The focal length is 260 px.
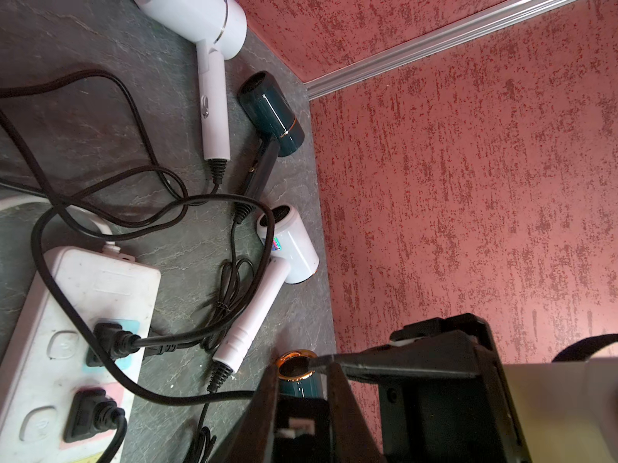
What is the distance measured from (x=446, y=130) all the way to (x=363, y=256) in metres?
0.35

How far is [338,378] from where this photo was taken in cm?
8.5

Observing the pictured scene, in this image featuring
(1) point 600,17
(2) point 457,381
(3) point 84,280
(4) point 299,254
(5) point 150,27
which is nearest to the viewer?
(2) point 457,381

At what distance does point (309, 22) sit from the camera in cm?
50.5

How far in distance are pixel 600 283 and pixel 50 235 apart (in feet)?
2.78

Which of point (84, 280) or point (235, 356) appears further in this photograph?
point (235, 356)

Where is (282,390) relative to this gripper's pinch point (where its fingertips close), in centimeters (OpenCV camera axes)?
(-3.8, 17.4, 29.6)

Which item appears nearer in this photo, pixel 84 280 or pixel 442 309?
pixel 84 280

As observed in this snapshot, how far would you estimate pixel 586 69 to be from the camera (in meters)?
0.52

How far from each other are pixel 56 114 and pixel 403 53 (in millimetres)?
682

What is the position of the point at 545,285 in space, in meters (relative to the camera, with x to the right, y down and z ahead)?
(0.501, 0.108, 0.564)

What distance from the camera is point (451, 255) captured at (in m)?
0.63

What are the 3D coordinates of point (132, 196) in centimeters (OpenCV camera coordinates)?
(-17.3, -3.2, 24.9)

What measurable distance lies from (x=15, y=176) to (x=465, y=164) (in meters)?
0.72

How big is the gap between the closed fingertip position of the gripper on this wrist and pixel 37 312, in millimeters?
181

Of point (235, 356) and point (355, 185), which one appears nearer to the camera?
point (235, 356)

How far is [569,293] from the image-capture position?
1.804ft

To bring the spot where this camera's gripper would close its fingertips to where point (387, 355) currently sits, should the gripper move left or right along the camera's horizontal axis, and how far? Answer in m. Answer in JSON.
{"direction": "right", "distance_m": 0.039}

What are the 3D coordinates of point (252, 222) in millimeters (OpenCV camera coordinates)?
(-91, -14, 420)

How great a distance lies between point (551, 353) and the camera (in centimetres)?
56.8

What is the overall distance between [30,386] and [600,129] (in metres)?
0.86

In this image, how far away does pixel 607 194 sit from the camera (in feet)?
1.70

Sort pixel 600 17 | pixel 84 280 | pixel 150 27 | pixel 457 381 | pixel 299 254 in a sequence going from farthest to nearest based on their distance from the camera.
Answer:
pixel 600 17, pixel 299 254, pixel 150 27, pixel 84 280, pixel 457 381

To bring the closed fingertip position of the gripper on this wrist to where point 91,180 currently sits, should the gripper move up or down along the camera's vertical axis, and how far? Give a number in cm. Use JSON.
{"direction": "up", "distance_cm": 9.1}

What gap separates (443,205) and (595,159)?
0.893ft

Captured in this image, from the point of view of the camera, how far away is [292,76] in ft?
2.01

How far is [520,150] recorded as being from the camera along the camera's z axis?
568 mm
